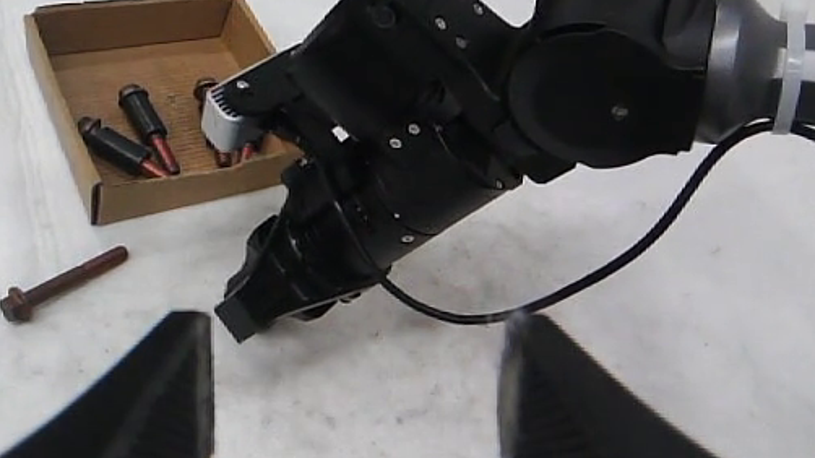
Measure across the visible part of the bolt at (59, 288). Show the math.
Real span ≈ 6.8 cm
Endpoints: (1, 311), (118, 266)
Span in the image = sqrt((118 - 1)^2 + (311 - 266)^2) = 125 px
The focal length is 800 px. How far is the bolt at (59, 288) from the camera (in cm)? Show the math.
Distance from the camera = focal length * real span / span in the image = 800 * 6.8 / 125 = 43.5 cm
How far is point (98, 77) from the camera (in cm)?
56.0
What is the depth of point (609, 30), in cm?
27.1
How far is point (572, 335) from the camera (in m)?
0.532
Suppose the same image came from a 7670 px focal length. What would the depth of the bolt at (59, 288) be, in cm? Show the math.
Distance from the camera = focal length * real span / span in the image = 7670 * 6.8 / 125 = 417.2 cm
